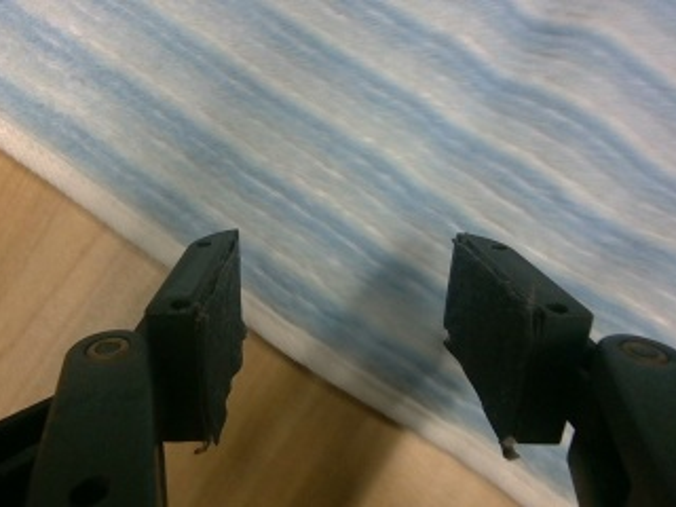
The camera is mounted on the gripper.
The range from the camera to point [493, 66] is 12.9 centimeters.
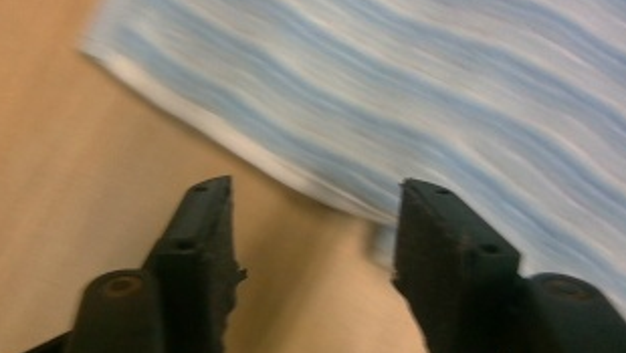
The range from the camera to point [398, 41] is 16.3 centimeters.
